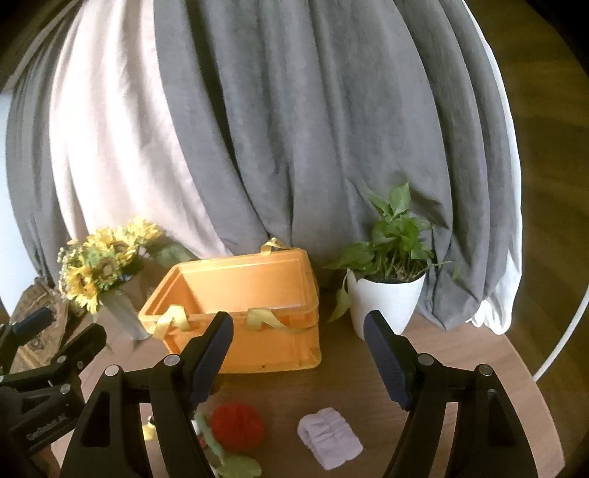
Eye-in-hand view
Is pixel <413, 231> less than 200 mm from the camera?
no

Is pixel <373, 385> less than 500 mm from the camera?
yes

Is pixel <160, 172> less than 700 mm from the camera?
yes

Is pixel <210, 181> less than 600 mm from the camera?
yes

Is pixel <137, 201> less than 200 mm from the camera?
no

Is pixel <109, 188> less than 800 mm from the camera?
yes

